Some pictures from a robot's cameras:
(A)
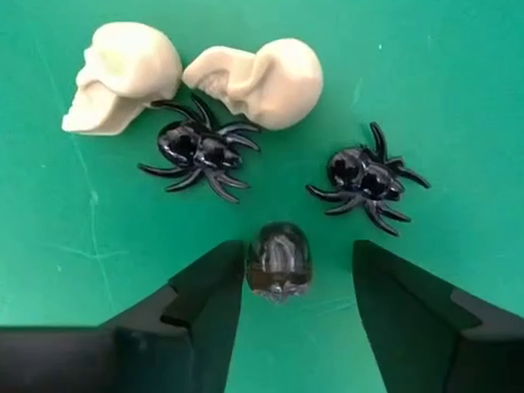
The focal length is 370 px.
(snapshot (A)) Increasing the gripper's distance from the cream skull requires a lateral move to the right.
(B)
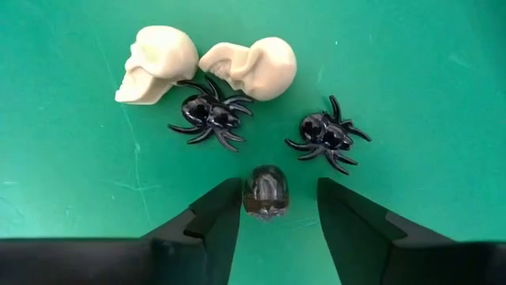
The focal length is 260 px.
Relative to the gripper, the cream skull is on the left.
